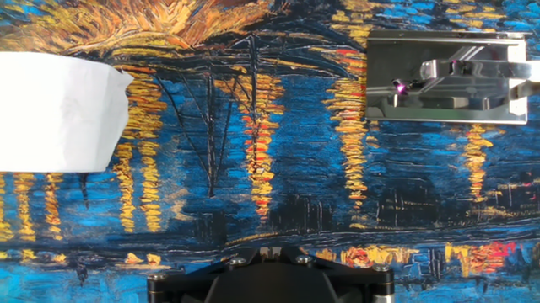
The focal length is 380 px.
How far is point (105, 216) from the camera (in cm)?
44.8
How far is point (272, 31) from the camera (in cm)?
44.5
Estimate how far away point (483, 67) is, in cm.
36.5
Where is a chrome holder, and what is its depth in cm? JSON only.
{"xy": [449, 76], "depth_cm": 36.9}
